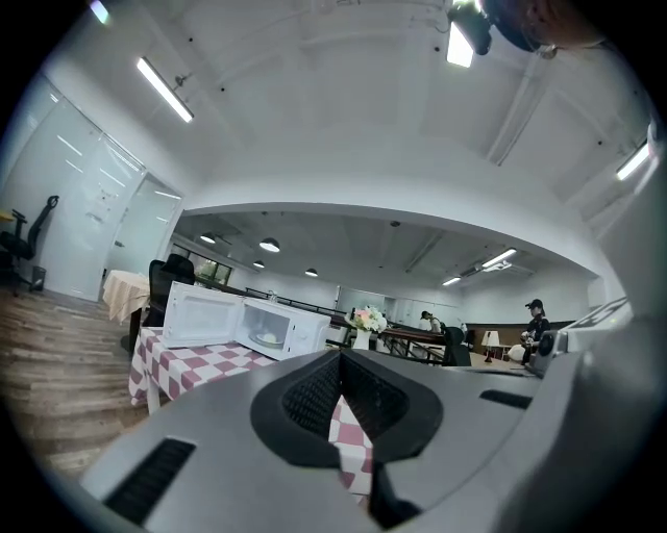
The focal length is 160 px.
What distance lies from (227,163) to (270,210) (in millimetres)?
1846

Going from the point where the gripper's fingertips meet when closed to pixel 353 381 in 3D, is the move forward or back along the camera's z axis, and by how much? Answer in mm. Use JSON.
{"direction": "back", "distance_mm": 22}

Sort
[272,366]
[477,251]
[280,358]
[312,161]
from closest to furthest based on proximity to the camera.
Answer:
1. [272,366]
2. [280,358]
3. [312,161]
4. [477,251]

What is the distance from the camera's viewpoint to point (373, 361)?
0.276 feet

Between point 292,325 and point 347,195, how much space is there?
148.5 centimetres

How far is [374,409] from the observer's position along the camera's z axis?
66 mm

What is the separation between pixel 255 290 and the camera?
6.280 metres

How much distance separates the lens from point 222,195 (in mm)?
2207

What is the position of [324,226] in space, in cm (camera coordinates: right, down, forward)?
(-29.8, -114.1, 405.7)

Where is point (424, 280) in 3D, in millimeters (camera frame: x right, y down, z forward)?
(3453, 436, 5623)

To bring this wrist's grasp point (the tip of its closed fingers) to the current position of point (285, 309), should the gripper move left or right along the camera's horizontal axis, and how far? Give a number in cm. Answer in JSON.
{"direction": "left", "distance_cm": 24.2}

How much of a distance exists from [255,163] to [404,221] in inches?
99.28

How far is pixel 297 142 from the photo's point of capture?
2036mm

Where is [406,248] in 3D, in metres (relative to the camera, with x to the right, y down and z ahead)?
(2.002, -0.596, 4.175)

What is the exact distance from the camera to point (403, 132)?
161.1 centimetres

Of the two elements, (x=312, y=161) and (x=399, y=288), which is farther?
(x=399, y=288)

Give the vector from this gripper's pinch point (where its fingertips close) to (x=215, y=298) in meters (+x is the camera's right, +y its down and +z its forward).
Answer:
(-0.526, 0.071, 0.461)

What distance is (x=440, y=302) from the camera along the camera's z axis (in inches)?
211.85

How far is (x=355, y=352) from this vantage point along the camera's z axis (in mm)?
101

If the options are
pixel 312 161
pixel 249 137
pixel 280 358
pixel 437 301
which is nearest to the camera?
pixel 280 358

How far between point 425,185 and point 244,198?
2417 mm

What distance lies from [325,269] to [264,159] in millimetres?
4537

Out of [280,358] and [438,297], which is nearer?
[280,358]

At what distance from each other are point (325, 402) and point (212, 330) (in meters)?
0.756

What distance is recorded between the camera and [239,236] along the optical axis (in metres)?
5.113

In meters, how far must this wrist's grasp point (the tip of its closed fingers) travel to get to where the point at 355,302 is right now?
6.238

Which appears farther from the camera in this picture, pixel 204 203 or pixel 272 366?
pixel 204 203
